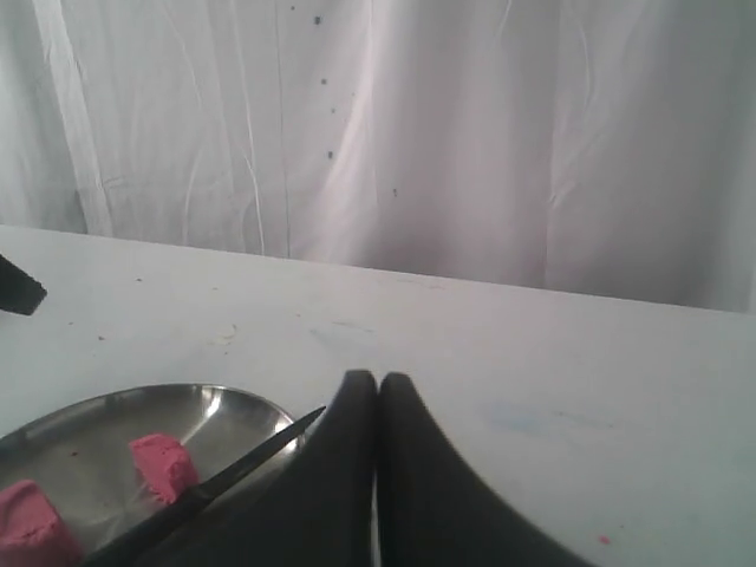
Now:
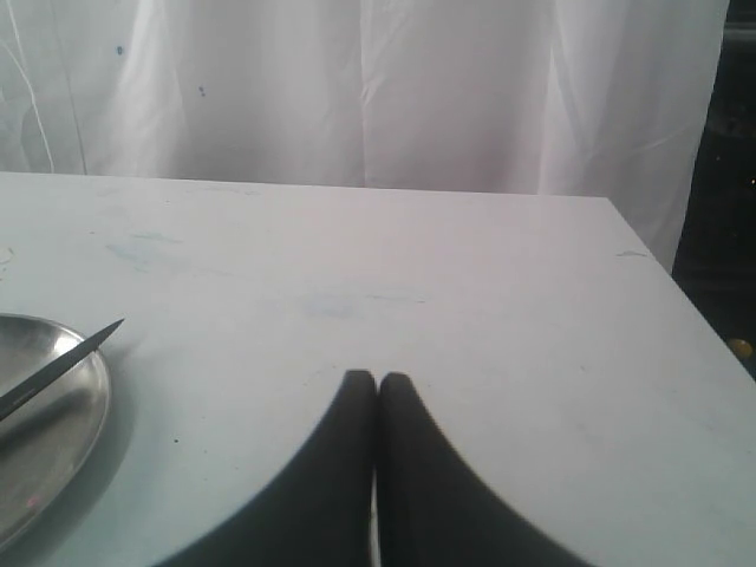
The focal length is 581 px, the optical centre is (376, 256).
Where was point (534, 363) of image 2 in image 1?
[744, 518]
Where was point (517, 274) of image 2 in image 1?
[721, 408]
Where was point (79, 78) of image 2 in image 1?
[295, 177]
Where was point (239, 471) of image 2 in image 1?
out of view
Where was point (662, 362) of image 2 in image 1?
out of view
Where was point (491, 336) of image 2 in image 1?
[693, 478]
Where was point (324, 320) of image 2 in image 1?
[507, 433]
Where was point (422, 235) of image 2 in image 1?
[608, 349]
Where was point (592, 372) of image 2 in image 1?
out of view
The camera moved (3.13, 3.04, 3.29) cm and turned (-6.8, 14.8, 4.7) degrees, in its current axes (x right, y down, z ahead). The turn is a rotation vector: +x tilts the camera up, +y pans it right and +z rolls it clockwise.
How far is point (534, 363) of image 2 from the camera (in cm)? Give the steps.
Match in image 1: (744, 518)
Lens distortion: small
With the camera's turn undone = (744, 518) rotated by (6.8, -14.8, -4.7) degrees = (564, 394)
Shift in y = 394 - 363 = 31 px
Pixels from centre = 394 - 256 = 138 px
Depth = (focal length * move down - pixels from centre * move ahead) / shift = (581 * 3.04 - 138 * 3.29) / 31 = (1766.24 - 454.02) / 31 = 1312.22 / 31 = 42.3 cm
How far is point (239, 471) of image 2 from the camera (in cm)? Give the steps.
Match in image 1: out of view, so can't triangulate
Estimated depth ≈ 34.6 cm
